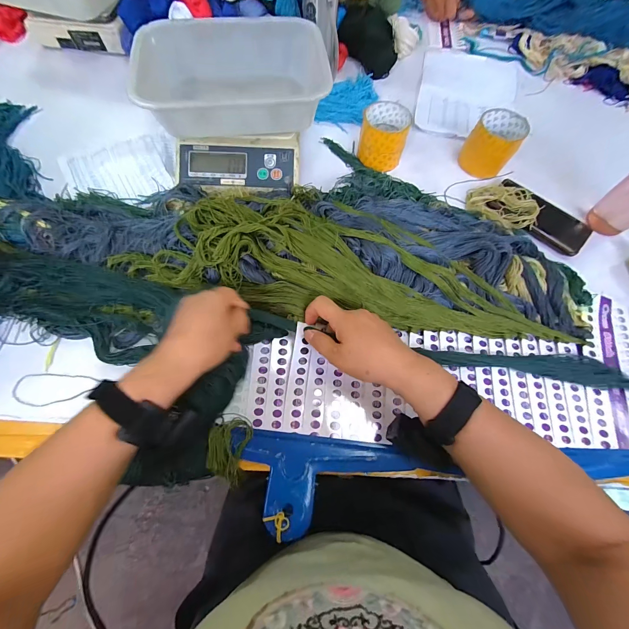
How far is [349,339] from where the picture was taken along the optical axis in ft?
1.076

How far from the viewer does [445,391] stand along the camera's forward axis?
0.949 feet

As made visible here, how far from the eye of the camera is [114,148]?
1.767 ft

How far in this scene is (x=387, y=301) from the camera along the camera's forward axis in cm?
40.8

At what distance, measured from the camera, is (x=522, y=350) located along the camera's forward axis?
1.405ft

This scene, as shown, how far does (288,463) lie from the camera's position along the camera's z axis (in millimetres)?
353

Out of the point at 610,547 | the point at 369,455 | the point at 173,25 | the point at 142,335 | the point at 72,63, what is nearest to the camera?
the point at 610,547

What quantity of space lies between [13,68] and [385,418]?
3.259 ft

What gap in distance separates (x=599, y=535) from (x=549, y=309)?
0.292 meters

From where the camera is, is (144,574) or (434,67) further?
(144,574)

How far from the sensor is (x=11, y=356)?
39.3cm

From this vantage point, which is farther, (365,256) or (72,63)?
(72,63)

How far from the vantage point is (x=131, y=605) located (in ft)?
2.592

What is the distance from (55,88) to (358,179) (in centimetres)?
66.2

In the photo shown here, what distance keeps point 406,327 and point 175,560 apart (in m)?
0.934

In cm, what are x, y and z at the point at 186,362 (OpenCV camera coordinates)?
(-12.7, 4.7, 29.7)

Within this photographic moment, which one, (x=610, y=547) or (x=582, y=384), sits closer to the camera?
(x=610, y=547)

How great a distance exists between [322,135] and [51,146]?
509 mm

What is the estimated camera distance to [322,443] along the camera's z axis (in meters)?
0.366

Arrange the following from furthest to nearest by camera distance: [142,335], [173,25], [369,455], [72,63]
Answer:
1. [72,63]
2. [173,25]
3. [142,335]
4. [369,455]

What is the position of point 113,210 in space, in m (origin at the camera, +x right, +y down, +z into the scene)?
(-0.317, -0.165, 0.475)

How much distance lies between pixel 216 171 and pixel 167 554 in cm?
98.9

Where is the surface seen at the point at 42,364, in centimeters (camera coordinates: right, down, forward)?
(-35.4, 6.5, 39.2)
